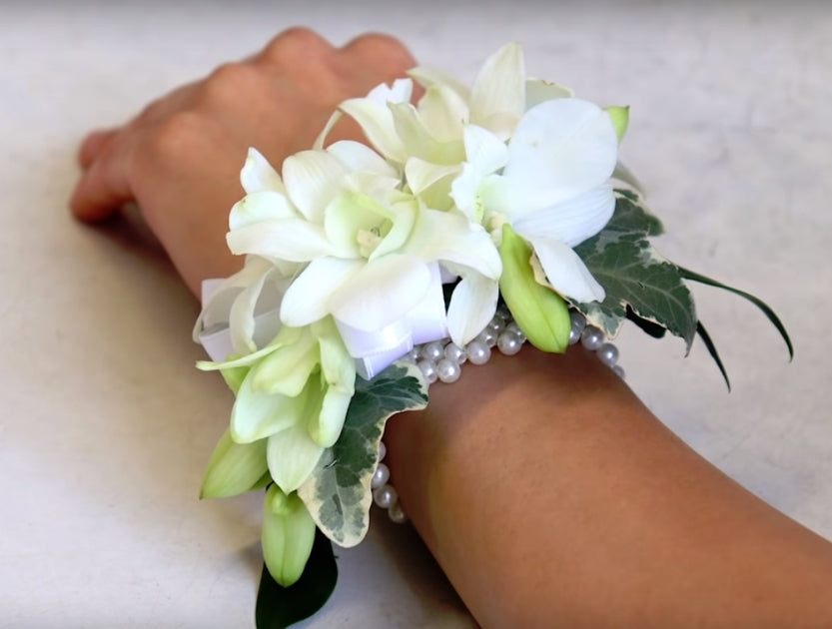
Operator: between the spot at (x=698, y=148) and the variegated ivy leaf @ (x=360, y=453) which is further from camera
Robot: the spot at (x=698, y=148)
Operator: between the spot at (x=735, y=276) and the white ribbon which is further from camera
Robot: the spot at (x=735, y=276)
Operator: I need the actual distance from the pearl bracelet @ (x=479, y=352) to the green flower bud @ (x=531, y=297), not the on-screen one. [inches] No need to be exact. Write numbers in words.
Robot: one inch
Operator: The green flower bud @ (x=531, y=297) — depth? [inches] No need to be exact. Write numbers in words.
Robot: thirteen inches
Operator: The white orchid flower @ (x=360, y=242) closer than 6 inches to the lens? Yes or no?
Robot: no
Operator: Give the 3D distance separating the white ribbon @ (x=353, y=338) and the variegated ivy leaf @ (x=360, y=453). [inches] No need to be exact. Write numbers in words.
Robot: one inch
